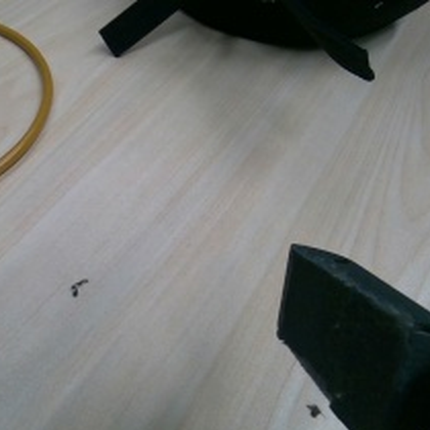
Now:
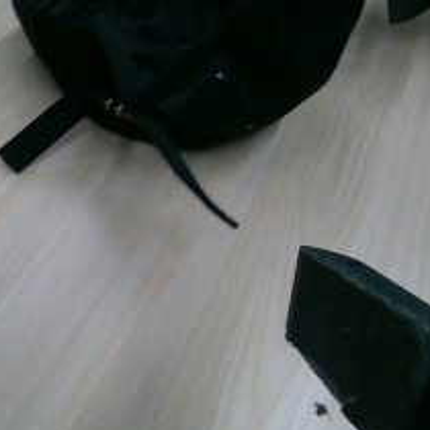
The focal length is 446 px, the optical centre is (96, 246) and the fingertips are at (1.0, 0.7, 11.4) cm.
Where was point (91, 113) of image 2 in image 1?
[186, 8]
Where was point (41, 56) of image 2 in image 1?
out of view
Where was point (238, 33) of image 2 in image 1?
out of view
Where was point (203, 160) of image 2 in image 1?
[311, 58]
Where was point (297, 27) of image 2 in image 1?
out of view
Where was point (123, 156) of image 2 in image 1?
[226, 50]
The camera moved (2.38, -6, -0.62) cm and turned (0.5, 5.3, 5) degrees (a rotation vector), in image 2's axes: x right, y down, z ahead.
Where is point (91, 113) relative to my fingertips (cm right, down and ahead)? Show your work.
Same point in image 1: (186, 8)
Lens distortion: small
Corrected for the turn = (186, 8) rotated by (-0.5, -5.3, -5) degrees = (123, 11)
Parallax in y = 11 - 113 = -102 px
Pixels from centre = 11 - 246 = -235 px
Depth = (focal length × move down - pixels from centre × move ahead) / parallax = (446 × (-6) - (-235) × (-0.62)) / (-102) = (-2676 - 145.7) / (-102) = -2821.7 / (-102) = 27.7 cm
Right of the camera = (x - centre x) × depth / focal length = (91 - 96) × 27.7 / 446 = -0.3 cm
Down from the camera = (y - centre y) × depth / focal length = (113 - 246) × 27.7 / 446 = -8.3 cm
Offset = (right, down, depth) - fingertips = (-0.3, -8.3, 27.7) - (1.0, 0.7, 11.4) = (-1.3, -9.0, 16.3) cm
Between the fingers? no
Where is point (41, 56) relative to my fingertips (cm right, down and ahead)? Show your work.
Same point in image 1: out of view, so can't triangulate
Depth ≈ 27.0 cm
Right of the camera = (x - centre x) × depth / focal length = (41 - 96) × 27.0 / 446 = -3.3 cm
Down from the camera = (y - centre y) × depth / focal length = (56 - 246) × 27.0 / 446 = -11.5 cm
Offset = (right, down, depth) - fingertips = (-3.3, -11.5, 27.0) - (1.0, 0.7, 11.4) = (-4.3, -12.2, 15.6) cm
Between the fingers? no
